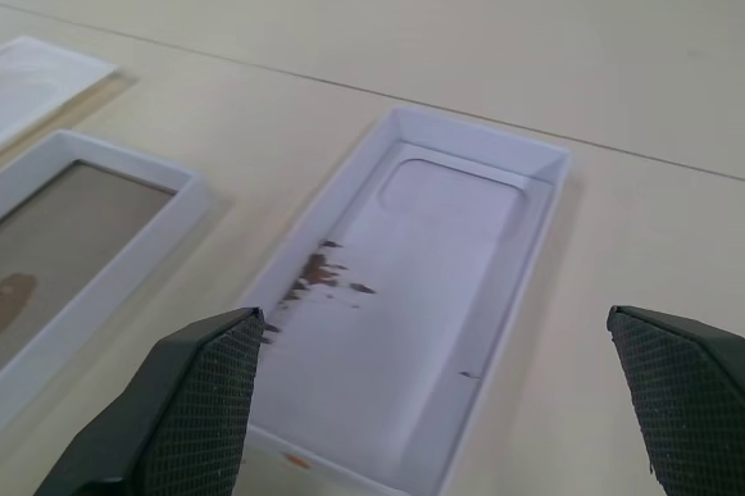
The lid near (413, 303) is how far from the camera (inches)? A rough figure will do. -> 9
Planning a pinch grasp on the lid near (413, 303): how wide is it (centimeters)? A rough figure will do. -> 10
